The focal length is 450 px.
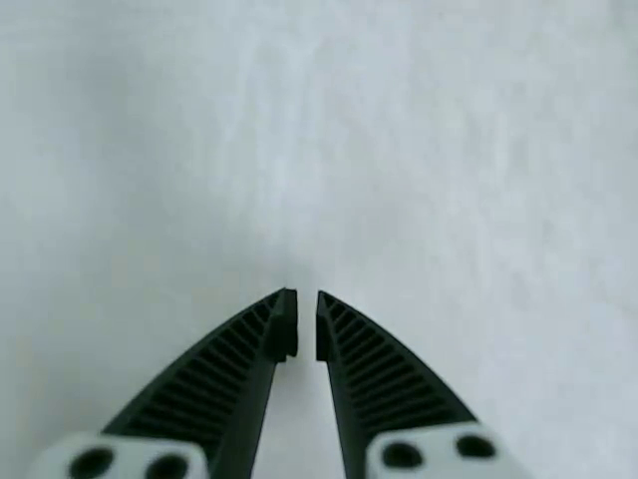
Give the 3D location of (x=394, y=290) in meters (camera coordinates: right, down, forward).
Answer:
(0.023, 0.016, 0.139)

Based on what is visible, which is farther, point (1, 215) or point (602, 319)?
point (1, 215)

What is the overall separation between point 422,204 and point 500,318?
41mm

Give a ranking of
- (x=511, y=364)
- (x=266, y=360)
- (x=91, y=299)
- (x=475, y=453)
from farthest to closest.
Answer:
(x=91, y=299), (x=511, y=364), (x=266, y=360), (x=475, y=453)

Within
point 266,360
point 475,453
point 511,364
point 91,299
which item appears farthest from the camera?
point 91,299

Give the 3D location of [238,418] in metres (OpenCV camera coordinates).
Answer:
(-0.015, 0.034, 0.085)

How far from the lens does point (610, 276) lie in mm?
128

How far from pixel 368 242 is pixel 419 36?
0.066m

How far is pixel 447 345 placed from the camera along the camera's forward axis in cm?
13.5

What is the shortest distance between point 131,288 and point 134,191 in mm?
34

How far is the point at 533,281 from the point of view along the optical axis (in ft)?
0.431

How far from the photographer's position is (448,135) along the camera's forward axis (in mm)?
137

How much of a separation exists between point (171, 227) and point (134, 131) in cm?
3.7

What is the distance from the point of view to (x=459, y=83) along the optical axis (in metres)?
0.137

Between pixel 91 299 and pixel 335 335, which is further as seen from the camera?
pixel 91 299

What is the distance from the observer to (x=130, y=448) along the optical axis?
0.071 metres

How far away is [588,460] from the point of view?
0.127 m

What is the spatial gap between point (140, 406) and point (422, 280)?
0.086m

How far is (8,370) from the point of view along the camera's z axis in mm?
164

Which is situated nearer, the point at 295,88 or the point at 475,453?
the point at 475,453

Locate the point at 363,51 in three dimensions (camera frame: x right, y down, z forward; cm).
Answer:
(1.4, -5.9, 14.3)

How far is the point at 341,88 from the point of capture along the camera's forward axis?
0.472 feet

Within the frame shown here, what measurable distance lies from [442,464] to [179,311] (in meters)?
0.107
